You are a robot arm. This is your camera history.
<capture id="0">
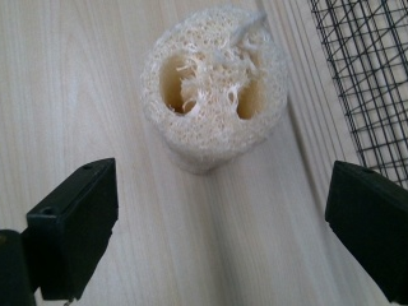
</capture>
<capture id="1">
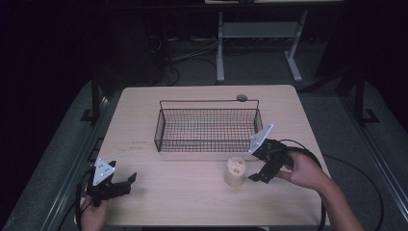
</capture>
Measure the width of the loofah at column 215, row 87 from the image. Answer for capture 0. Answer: 62 millimetres.
